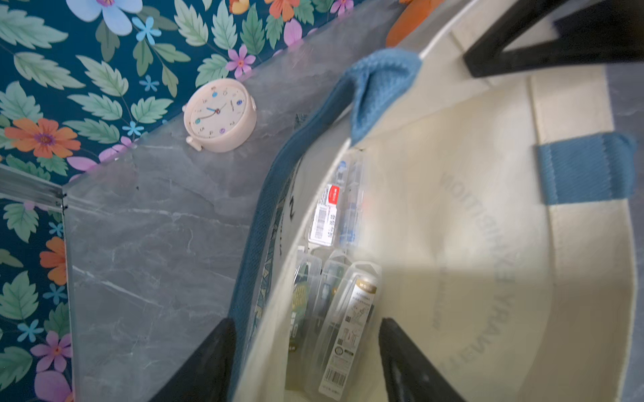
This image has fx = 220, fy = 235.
**Question:** If I want a cropped picture showing the pale round clock at (220,115) without the red label at (328,216), should I cut from the right or left side?
**Answer:** Right.

**Question:** Were the photo printed and hung upside down on a wall, which of the red label at (328,216) or the pale round clock at (220,115) would be seen nearer the floor?
**Answer:** The pale round clock.

**Question:** Mirror the photo across its vertical centre line. From the pale round clock at (220,115), which way is the red label at (328,216) now, left or right?
**Answer:** Left.

